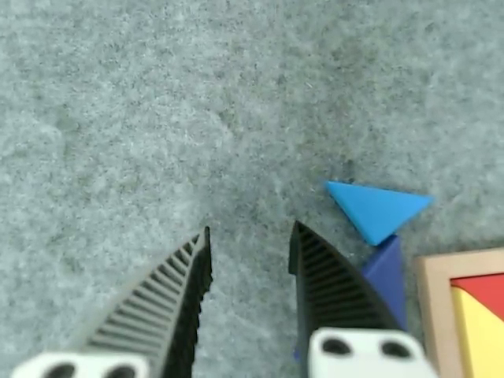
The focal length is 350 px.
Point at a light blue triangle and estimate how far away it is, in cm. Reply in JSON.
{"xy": [376, 212], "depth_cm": 15.3}
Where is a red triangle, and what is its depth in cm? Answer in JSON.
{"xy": [485, 287], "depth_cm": 15.3}
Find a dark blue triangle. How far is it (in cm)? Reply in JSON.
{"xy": [382, 271], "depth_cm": 14.8}
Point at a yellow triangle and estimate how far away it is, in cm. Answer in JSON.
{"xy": [480, 328], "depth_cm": 15.1}
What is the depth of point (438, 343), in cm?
15.2
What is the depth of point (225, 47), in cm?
17.0
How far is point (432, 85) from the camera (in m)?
0.172
